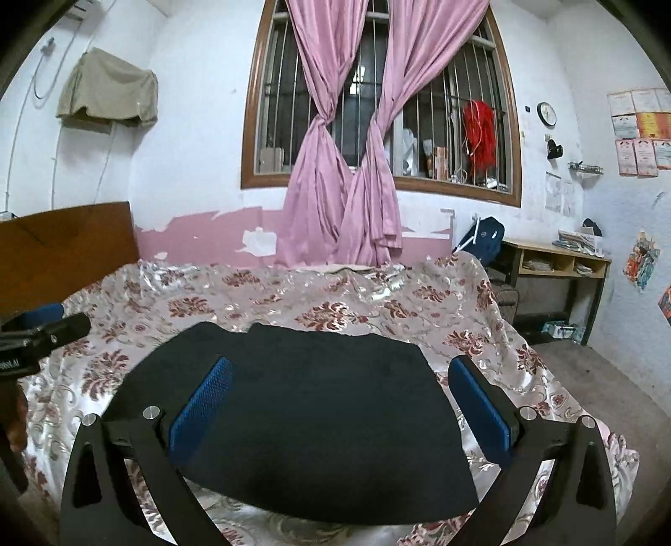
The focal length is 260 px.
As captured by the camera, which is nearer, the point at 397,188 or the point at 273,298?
the point at 273,298

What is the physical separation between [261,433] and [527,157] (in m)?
2.025

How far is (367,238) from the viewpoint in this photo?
1.337m

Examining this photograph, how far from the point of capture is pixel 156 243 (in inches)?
55.09

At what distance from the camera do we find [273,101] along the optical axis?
1.234 metres

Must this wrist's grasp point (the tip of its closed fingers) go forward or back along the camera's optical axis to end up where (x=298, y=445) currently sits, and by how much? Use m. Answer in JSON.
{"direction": "forward", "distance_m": 0.118}

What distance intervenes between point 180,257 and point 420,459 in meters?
1.677

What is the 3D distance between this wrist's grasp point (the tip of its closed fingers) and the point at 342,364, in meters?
0.275

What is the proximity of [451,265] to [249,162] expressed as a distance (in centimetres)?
123.2

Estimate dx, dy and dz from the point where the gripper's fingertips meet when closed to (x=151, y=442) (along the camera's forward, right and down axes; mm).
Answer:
(-82, -53, 8)

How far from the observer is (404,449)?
0.236m

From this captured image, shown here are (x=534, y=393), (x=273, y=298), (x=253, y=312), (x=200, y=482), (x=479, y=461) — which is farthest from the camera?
(x=273, y=298)

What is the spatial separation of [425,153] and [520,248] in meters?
0.791

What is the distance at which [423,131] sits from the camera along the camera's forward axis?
1.300 m

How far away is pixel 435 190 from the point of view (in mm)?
1339

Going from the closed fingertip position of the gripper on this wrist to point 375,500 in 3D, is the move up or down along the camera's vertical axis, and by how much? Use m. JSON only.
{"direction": "down", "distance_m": 0.179}

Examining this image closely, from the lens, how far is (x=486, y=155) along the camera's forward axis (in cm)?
127.0

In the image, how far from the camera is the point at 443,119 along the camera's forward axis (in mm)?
1278

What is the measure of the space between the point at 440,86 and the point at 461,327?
1.501 m

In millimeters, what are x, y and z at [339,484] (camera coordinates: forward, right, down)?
(202, 3, 204)

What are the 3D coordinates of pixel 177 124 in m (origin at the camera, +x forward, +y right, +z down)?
(1.176, -1.024, -1.028)

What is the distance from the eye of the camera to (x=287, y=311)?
0.714 metres

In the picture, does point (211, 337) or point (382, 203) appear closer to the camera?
point (211, 337)

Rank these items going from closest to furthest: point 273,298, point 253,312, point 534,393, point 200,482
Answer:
point 200,482 < point 534,393 < point 253,312 < point 273,298

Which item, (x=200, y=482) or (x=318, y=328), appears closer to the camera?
(x=200, y=482)

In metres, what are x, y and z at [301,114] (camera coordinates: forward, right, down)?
(1.273, -0.208, -1.002)

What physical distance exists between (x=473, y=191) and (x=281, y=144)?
1194 mm
